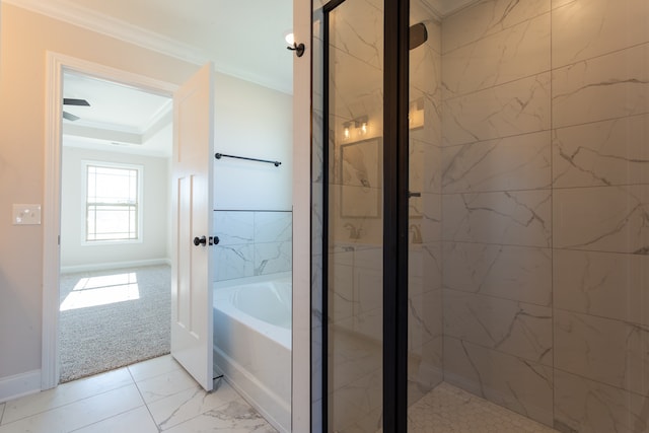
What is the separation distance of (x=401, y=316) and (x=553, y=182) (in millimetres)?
1127

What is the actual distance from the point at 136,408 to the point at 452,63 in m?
2.78

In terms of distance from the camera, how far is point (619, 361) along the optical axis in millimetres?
1359

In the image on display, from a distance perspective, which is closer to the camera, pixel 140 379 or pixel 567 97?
pixel 567 97

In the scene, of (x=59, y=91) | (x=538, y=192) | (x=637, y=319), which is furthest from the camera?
(x=59, y=91)

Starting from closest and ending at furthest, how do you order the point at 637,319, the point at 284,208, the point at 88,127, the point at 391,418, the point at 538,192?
1. the point at 391,418
2. the point at 637,319
3. the point at 538,192
4. the point at 284,208
5. the point at 88,127

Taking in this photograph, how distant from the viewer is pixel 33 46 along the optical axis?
6.12 ft

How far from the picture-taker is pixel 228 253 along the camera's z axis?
2.63 metres

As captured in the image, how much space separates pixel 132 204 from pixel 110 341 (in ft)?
14.1

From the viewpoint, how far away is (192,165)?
6.85 ft

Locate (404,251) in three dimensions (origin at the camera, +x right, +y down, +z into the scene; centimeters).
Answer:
(28, 13, 109)

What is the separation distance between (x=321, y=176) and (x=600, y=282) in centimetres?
137

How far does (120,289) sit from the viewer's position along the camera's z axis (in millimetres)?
4305

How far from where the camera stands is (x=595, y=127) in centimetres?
141

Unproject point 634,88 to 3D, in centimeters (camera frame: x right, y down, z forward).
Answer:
(133, -55, 131)

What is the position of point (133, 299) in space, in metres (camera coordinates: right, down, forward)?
(-2.39, 1.04, 3.81)

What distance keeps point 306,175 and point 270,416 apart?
1318mm

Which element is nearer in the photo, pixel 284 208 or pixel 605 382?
pixel 605 382

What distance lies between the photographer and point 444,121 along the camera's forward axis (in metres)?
1.93

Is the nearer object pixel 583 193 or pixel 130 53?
pixel 583 193

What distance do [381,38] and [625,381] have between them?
1789 mm

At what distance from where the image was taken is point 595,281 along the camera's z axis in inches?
55.9

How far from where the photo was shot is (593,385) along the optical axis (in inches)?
56.2
